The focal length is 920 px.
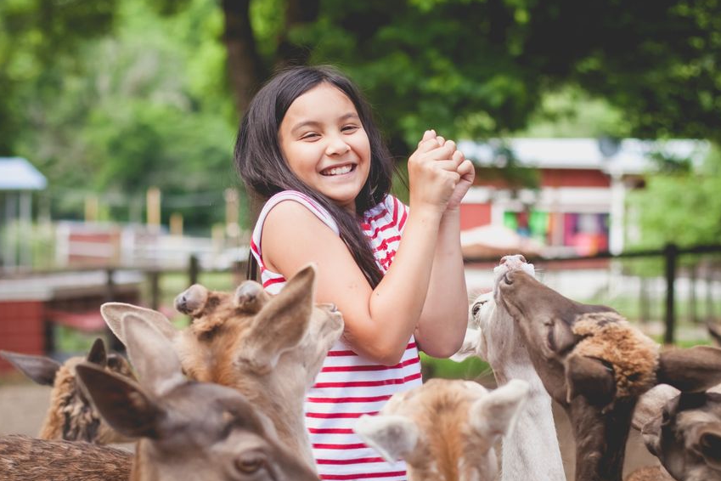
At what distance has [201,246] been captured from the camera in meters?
35.5

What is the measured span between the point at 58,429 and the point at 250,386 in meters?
2.15

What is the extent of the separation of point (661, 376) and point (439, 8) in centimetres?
604

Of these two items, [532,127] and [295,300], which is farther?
[532,127]

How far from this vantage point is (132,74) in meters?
50.1

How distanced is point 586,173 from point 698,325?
7519mm

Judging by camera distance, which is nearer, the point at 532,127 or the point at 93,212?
the point at 532,127

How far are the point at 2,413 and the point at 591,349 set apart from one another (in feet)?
25.2

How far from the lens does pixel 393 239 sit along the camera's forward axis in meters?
2.50

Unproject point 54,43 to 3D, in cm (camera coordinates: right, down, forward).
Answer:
(-457, -294, 1401)

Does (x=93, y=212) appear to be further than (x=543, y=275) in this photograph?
Yes

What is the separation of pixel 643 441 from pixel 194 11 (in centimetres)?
4038

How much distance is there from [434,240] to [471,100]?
214 inches

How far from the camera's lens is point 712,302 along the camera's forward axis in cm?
1283

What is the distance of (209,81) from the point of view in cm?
1897

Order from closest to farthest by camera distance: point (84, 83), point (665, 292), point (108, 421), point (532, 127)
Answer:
point (108, 421), point (665, 292), point (532, 127), point (84, 83)

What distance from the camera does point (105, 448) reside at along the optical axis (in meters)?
3.04

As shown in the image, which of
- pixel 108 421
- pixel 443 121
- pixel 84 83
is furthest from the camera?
pixel 84 83

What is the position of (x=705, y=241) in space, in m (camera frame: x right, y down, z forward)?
(6.63, 0.03, 17.71)

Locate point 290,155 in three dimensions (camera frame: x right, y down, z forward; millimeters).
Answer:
(-180, -220, 2399)

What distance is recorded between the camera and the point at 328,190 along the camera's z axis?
236cm

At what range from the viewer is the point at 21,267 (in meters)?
24.1

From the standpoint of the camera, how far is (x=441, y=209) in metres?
2.16
